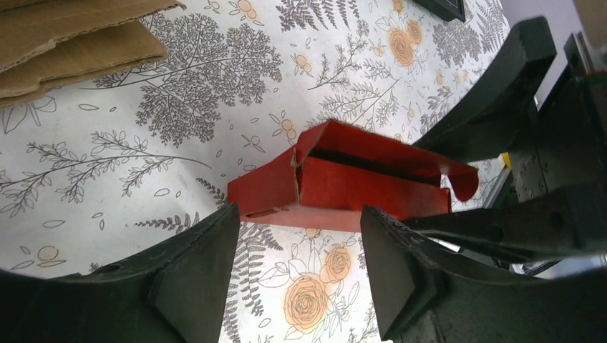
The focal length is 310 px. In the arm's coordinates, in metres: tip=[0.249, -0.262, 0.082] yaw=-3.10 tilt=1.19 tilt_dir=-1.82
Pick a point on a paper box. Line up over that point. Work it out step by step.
Paper box: at (346, 169)
Going straight down, the gripper lands at: (300, 213)
Gap right in the image ≈ 0.021 m
Gap up in the image ≈ 0.023 m
Image right, in the arm's axes = (cos(yaw), sin(yaw)) = (cos(-3.10), sin(-3.10)) = (-0.999, -0.042)
Image up, in the arm's axes = (-sin(yaw), cos(yaw)) = (0.042, -0.999)
Move = gap right × image right + gap up × image up = 0.021 × (-0.999, -0.042) + 0.023 × (0.042, -0.999) = (-0.020, -0.024) m
Goal = tip + move = (0.249, -0.262) + (-0.020, -0.024) = (0.229, -0.286) m
Distance to move = √((-0.020)² + (-0.024)²) = 0.031 m
Already lined up (within 0.02 m)? 0.031 ≥ 0.02, so no
